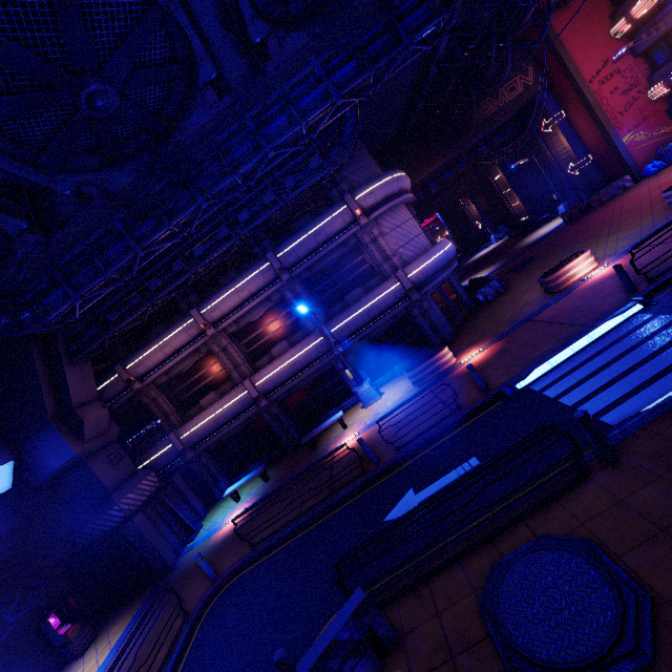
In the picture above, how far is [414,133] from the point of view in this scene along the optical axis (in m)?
24.9

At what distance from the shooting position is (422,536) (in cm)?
756

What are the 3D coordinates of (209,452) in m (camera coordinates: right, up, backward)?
(-7.29, -6.69, -19.36)

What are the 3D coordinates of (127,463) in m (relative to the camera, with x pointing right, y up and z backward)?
(-10.57, -6.47, -17.05)

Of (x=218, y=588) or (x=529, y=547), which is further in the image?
(x=218, y=588)

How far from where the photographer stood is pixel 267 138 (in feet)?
32.9

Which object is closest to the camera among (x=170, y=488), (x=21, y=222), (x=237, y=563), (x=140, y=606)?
(x=21, y=222)

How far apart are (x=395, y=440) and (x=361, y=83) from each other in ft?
36.7

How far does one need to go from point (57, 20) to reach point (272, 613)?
13176 millimetres

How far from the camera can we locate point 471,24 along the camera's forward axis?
1505 centimetres

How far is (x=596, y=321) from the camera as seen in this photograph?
1052cm

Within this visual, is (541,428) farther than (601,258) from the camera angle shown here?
No

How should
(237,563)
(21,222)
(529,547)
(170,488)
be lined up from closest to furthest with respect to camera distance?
1. (529,547)
2. (21,222)
3. (237,563)
4. (170,488)

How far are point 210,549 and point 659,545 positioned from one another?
48.0ft

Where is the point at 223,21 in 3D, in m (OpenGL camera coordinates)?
(-2.86, 7.96, -8.51)

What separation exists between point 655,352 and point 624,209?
16.5m

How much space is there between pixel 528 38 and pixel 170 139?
27.8m

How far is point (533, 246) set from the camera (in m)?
26.1

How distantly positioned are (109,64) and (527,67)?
29.0 meters

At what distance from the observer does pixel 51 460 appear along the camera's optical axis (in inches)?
582

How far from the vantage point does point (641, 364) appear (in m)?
7.97

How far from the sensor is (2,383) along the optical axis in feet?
47.5

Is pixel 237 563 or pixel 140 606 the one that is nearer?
pixel 237 563
